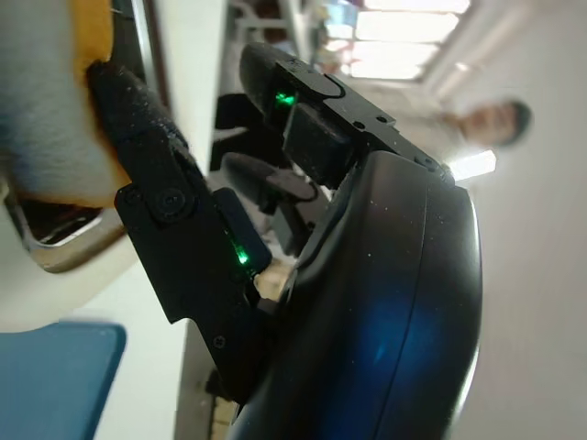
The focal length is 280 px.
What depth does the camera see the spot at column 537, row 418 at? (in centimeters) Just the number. 220.4
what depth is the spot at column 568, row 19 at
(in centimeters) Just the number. 217.4
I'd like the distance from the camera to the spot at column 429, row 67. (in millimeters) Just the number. 3452
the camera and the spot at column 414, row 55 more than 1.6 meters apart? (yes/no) Yes.
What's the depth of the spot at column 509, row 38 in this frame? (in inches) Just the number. 103.2
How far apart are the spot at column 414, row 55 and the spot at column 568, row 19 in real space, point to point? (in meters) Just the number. 1.517
